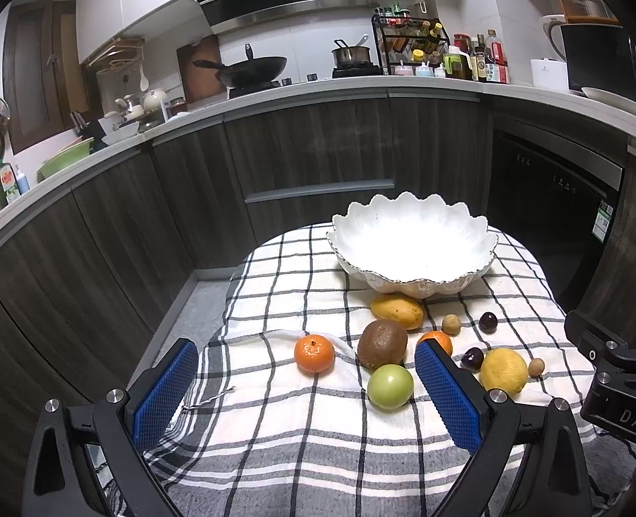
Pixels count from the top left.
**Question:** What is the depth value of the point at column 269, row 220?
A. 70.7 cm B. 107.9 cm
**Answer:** B. 107.9 cm

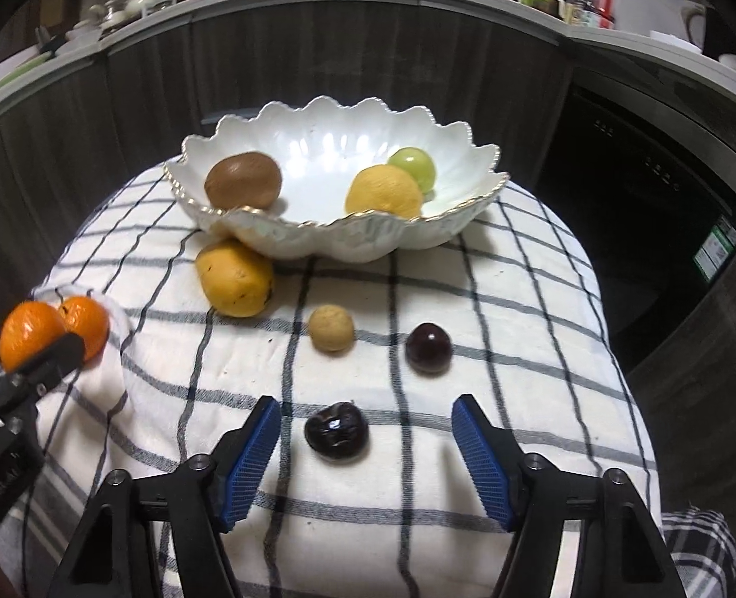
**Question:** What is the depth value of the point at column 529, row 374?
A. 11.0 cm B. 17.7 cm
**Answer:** B. 17.7 cm

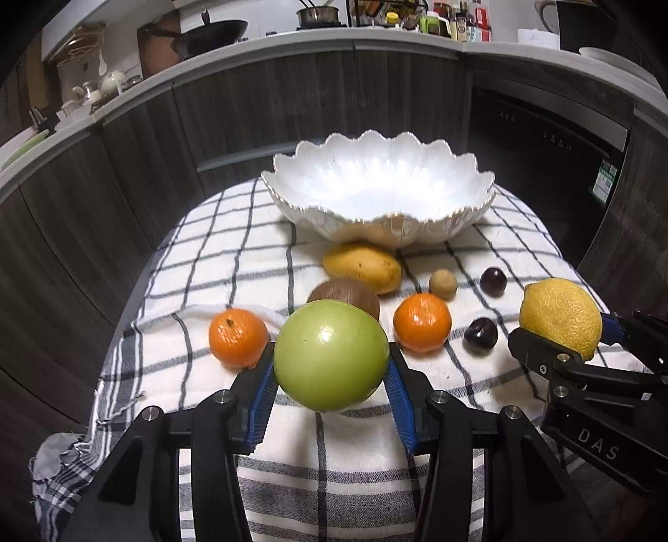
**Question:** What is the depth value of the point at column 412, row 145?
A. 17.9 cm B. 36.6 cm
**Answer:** B. 36.6 cm

